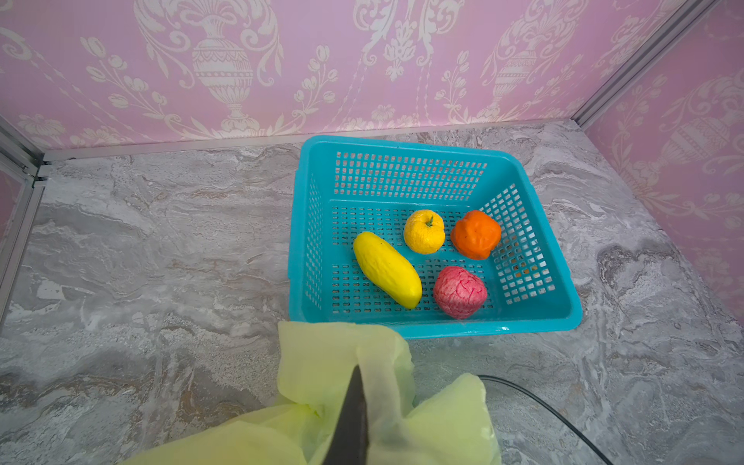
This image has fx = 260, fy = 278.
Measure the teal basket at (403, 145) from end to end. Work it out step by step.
Physical size: about 36.0 cm
Edge pixels: (290, 229), (563, 255)
Size in pixels = sqrt((563 - 290)^2 + (255 - 229)^2) = 274 px
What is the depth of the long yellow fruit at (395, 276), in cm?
35.3
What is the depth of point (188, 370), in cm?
31.2
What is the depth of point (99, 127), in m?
0.421
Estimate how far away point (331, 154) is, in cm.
38.8
